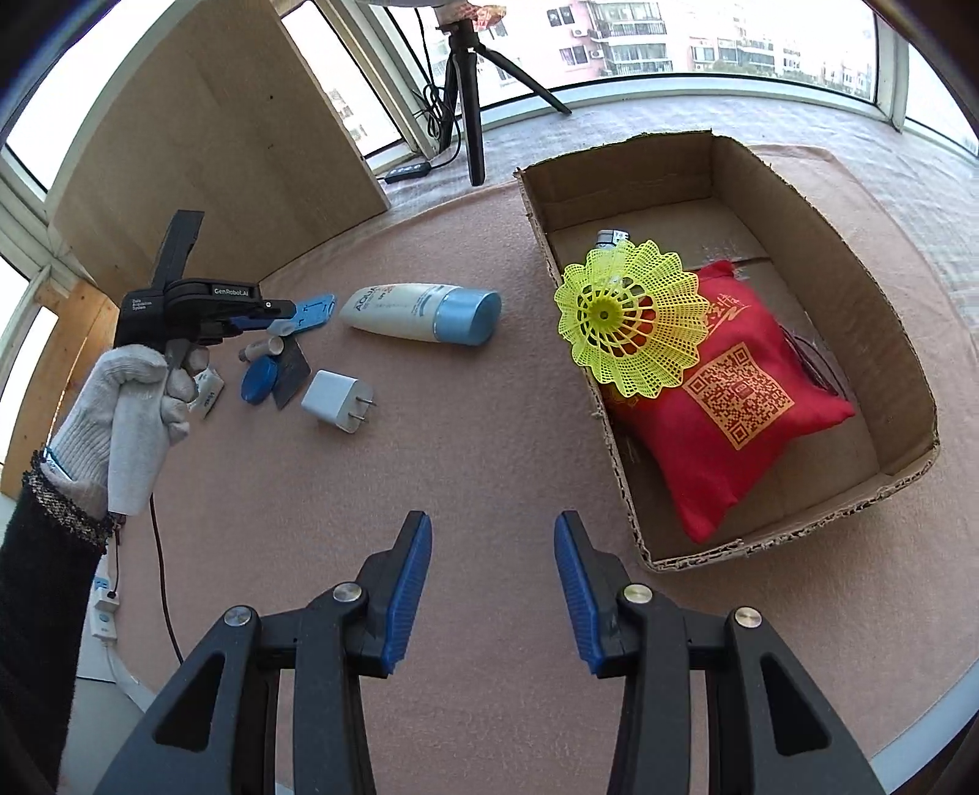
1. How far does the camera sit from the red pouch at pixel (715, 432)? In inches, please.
5 inches
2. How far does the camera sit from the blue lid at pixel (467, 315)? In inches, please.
9 inches
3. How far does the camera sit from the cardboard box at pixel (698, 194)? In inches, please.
9 inches
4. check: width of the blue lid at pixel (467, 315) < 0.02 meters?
nope
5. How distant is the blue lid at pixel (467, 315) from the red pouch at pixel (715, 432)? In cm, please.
16 centimeters
